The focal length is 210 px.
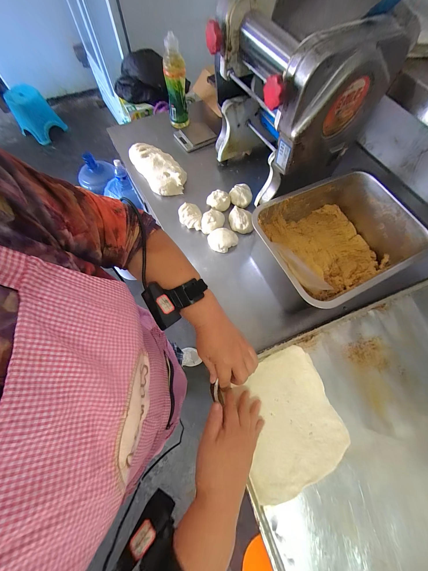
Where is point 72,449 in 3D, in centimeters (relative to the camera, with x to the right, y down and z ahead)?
(-11.5, 13.3, 17.0)

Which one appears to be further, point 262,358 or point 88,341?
point 262,358

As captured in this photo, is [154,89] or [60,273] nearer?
[60,273]

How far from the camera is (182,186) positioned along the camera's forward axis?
0.639m

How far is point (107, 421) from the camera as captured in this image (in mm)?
195

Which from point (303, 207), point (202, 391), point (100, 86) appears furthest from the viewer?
point (100, 86)

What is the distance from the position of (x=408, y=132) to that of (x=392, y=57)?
1.445 feet

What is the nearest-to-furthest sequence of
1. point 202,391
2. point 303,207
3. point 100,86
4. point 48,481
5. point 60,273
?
point 48,481 < point 60,273 < point 303,207 < point 202,391 < point 100,86

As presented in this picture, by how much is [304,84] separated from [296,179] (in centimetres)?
23.3

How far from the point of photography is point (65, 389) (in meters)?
0.176

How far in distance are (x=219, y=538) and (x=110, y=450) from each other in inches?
5.93

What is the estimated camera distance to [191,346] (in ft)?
4.100

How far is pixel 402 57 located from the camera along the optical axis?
396mm

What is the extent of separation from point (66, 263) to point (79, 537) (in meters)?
0.228

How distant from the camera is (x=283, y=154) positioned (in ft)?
1.476

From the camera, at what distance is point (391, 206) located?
1.662 feet

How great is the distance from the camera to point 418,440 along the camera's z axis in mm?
358

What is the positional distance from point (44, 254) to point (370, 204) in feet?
2.257

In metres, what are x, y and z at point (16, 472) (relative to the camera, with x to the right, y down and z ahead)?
(-0.134, 0.127, 0.142)

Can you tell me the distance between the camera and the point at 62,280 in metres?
0.197

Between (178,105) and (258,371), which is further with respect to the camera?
(178,105)

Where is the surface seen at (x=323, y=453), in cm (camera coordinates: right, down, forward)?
(18.2, 27.8, 34.4)

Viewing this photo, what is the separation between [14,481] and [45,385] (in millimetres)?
58
